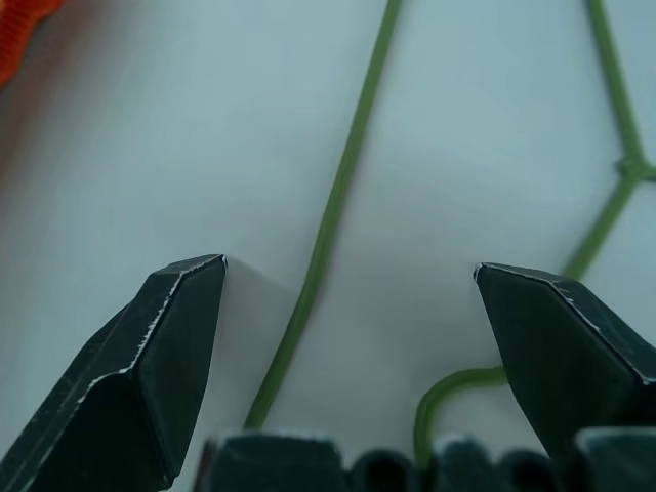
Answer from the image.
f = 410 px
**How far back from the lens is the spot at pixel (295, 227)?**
~10.7cm

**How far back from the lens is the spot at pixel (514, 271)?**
~8.6cm

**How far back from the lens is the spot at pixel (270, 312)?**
~10.3cm

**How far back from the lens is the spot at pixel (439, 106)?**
~11.4cm

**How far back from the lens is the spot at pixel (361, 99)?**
~11.3cm

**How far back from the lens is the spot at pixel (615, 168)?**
~11.0cm

